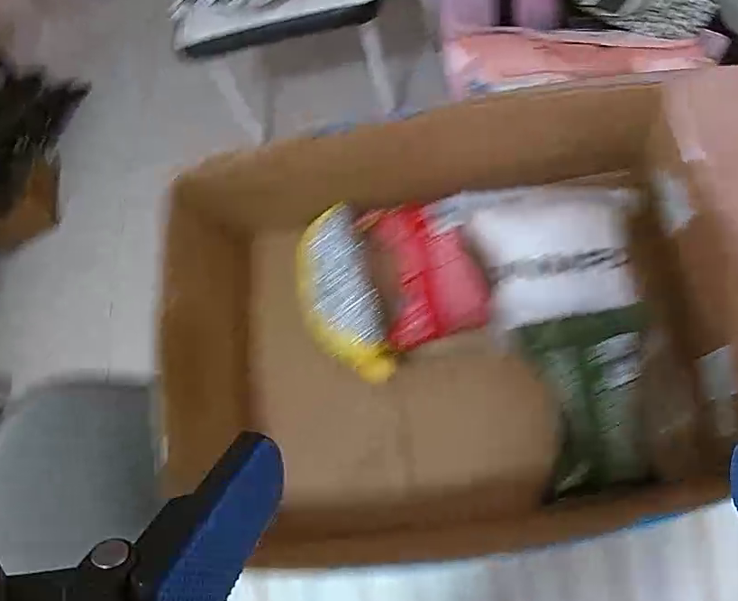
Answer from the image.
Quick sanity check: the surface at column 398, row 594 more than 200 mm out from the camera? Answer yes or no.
Yes.
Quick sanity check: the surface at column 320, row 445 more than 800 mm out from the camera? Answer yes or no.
No.
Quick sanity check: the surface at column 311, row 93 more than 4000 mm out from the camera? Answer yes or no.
No.
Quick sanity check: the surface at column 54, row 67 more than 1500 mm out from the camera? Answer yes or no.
Yes.
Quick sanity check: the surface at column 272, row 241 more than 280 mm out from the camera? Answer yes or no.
Yes.
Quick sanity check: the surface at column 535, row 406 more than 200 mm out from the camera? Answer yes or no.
Yes.
